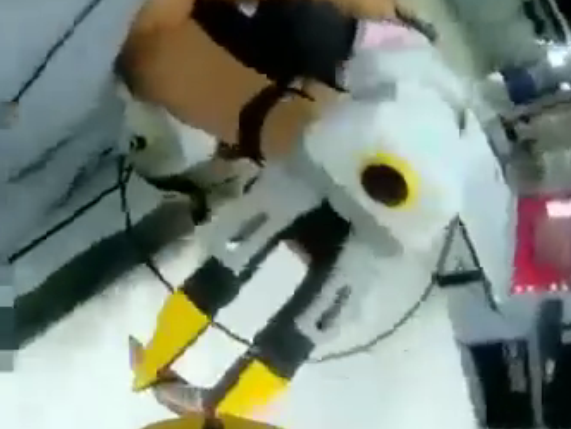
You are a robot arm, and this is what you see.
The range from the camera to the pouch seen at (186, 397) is 13.5 cm.
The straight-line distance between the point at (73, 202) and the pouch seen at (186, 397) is 25.5 cm.
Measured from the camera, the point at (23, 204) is 25.2 cm away.
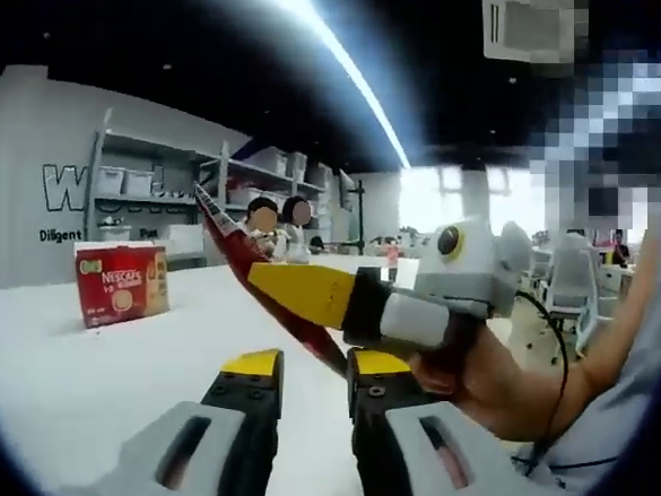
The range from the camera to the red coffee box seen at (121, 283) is 36.7 cm.
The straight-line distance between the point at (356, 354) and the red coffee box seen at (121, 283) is 53.9 cm.
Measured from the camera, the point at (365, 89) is 225.8 cm away.
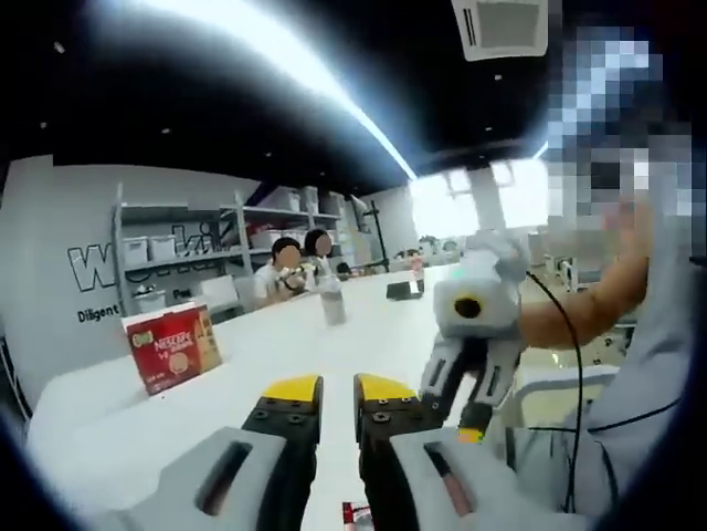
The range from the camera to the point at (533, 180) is 348.8 cm.
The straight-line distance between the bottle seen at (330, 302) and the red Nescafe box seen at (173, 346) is 50.8 cm.
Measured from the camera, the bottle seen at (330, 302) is 77.4 cm away.
